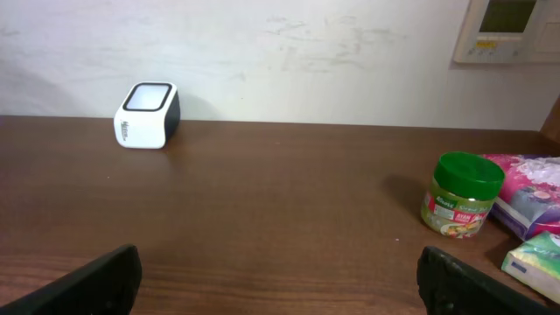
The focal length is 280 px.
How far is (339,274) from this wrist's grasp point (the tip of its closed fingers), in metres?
0.220

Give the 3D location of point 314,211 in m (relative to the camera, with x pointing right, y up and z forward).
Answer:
(0.048, -0.072, 0.372)

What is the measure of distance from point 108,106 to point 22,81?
0.591 feet

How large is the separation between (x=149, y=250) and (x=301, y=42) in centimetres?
44.5

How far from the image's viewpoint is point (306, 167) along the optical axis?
466 mm

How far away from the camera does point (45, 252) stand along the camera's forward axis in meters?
0.304

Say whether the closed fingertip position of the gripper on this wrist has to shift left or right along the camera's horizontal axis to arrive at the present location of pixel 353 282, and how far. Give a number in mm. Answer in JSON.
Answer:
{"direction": "right", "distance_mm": 75}

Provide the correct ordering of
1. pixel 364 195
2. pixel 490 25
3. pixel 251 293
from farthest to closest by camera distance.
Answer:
pixel 490 25
pixel 364 195
pixel 251 293

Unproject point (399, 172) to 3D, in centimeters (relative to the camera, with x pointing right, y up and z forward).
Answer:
(19.7, -2.6, 45.8)

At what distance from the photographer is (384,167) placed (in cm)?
47.1

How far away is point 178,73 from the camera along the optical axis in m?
0.583

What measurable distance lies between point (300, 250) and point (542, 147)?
55.8 centimetres

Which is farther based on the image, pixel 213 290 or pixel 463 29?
pixel 463 29

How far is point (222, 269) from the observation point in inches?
11.43

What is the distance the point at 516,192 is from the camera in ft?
1.089

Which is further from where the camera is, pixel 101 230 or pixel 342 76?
pixel 342 76

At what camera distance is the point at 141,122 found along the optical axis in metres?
0.485

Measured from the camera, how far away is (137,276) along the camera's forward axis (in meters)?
0.095

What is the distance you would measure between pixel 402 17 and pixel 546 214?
393 mm

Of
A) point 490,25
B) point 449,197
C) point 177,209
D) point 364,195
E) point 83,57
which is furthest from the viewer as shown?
point 83,57

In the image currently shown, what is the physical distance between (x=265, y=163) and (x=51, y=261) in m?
0.299

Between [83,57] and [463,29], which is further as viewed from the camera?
[83,57]

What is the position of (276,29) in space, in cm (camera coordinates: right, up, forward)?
(-0.3, 24.3, 53.9)

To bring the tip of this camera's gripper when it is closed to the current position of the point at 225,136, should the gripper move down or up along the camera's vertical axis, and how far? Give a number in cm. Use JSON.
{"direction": "up", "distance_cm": 7.4}

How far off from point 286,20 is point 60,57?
463mm

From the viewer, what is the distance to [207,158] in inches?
19.00

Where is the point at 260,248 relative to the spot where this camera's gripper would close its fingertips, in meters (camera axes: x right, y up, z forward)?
(-0.019, -0.067, 0.221)
